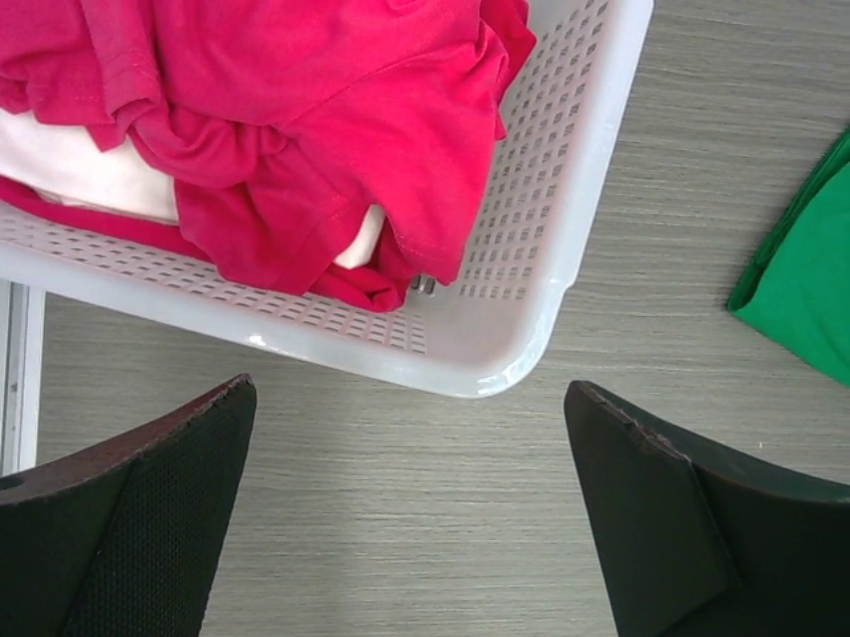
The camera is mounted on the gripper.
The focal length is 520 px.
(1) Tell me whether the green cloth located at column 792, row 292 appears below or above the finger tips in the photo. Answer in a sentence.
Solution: The green cloth located at column 792, row 292 appears above the finger tips in the photo.
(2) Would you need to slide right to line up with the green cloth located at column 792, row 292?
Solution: yep
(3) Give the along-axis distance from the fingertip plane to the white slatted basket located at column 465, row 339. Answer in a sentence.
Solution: In the gripper's forward direction, the gap from the tips to the white slatted basket located at column 465, row 339 measures 7.8cm.
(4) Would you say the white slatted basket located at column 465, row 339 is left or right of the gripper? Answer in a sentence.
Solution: Relative to the gripper, the white slatted basket located at column 465, row 339 is on the right.
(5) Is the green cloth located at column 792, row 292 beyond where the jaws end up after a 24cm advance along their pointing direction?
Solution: nope
